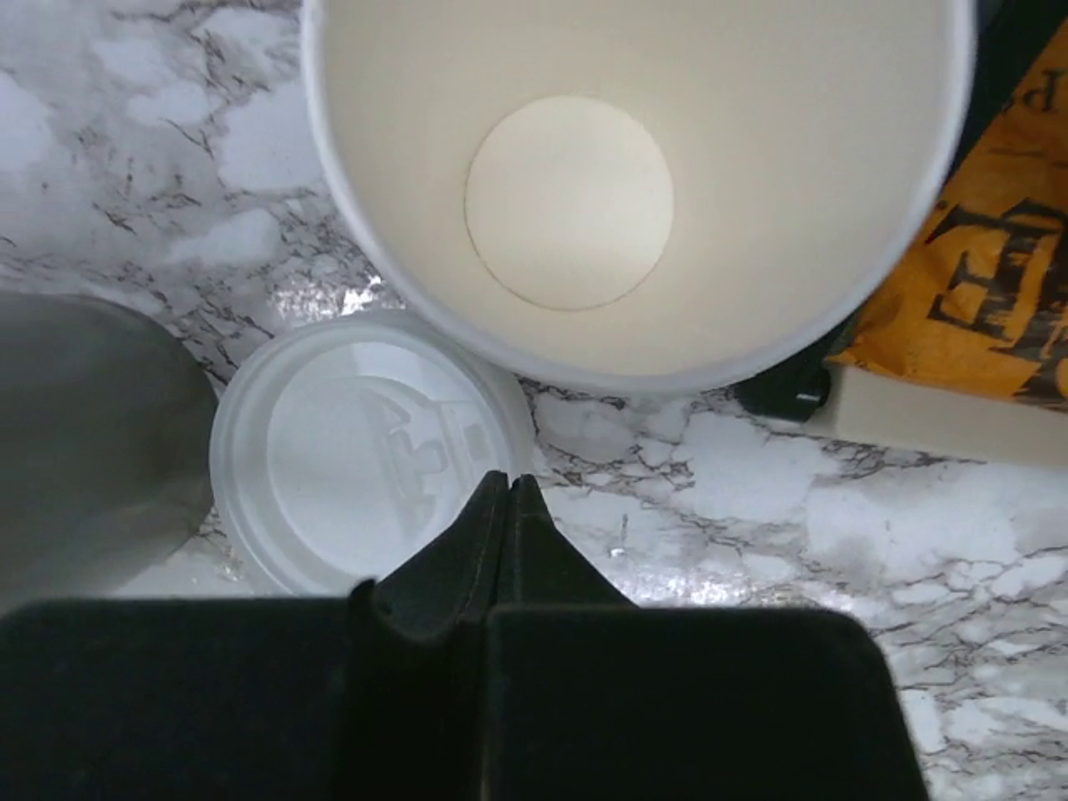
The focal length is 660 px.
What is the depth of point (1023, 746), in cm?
28.2
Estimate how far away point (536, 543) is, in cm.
10.1
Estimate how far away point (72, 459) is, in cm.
16.1
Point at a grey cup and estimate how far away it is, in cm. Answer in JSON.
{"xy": [84, 434], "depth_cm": 16.7}
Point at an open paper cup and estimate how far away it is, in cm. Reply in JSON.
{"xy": [801, 201], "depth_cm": 11.4}
